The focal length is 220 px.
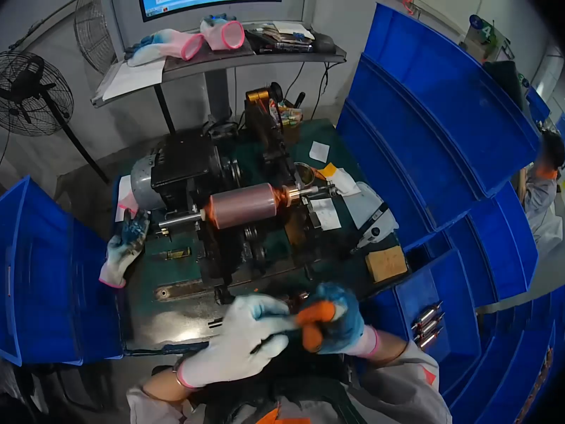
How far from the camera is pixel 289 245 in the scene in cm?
42.5

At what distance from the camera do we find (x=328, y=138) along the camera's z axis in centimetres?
63.0

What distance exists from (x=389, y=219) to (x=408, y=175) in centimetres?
11.7

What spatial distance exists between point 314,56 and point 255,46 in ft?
0.374

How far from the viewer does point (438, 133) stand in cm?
34.1

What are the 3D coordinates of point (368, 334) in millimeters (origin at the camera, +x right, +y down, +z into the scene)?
(125, 174, 258)

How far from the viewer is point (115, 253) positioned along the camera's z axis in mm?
354

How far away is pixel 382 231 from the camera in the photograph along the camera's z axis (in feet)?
1.588

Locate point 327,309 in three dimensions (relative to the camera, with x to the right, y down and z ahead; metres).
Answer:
(0.045, 0.096, 0.196)

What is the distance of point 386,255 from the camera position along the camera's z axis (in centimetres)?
46.2

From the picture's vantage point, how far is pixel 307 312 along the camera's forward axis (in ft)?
0.658

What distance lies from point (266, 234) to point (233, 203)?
175 millimetres

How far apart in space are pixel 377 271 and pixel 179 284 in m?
0.421

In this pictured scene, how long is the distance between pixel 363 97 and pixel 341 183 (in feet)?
0.822

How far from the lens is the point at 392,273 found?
17.39 inches

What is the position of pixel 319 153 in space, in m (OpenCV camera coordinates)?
(0.105, -0.165, 0.594)

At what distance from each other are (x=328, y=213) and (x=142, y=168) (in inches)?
15.93

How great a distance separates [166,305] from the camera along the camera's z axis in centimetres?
37.0
